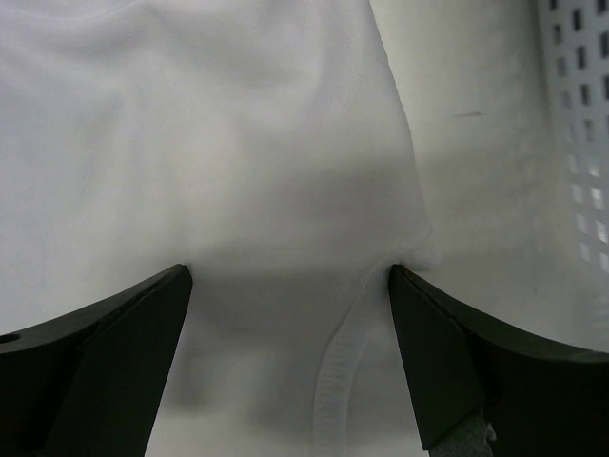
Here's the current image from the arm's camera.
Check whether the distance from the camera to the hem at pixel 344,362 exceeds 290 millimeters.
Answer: no
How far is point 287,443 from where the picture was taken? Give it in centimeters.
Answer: 16.3 centimeters
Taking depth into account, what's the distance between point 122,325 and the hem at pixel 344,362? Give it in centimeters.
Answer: 9.5 centimeters
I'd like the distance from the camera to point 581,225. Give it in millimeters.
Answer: 148 millimeters
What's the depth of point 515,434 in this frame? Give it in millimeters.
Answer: 66 millimeters
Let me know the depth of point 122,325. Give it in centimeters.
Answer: 9.4 centimeters
